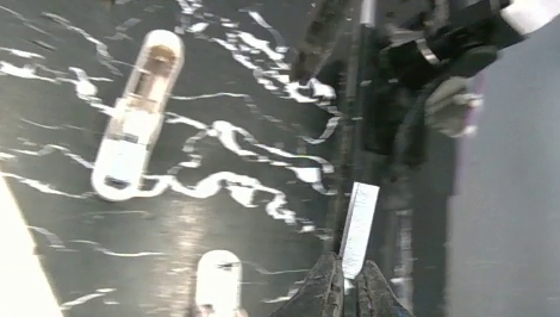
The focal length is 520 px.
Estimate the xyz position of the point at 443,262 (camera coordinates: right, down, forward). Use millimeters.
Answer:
(156, 99, 469)

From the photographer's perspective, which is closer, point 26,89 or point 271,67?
point 26,89

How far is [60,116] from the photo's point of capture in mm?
361

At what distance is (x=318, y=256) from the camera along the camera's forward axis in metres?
0.413

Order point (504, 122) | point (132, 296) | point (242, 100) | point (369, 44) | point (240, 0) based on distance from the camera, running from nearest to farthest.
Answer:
point (132, 296)
point (242, 100)
point (240, 0)
point (369, 44)
point (504, 122)

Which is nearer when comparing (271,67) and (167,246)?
(167,246)

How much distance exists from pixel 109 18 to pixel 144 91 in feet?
0.254

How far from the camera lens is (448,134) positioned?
0.521 metres

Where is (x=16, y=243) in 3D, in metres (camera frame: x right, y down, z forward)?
(-0.150, 0.050, 0.316)

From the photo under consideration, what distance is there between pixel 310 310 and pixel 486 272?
0.453 meters

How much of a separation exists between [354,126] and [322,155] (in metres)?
0.046

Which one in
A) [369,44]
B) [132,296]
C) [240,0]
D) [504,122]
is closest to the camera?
[132,296]

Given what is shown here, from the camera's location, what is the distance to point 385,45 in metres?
0.495

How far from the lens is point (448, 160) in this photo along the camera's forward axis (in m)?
0.511

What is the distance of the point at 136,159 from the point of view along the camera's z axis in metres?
0.361

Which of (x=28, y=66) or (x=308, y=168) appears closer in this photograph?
(x=28, y=66)

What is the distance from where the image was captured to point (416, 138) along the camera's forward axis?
489 mm

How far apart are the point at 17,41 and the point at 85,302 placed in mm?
173

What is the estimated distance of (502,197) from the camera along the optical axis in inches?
21.02

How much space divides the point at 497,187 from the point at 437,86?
14.9 centimetres

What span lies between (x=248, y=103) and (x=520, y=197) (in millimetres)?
330

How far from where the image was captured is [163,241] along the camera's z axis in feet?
1.197

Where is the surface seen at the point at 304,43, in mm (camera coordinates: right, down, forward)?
(6, -26, 120)
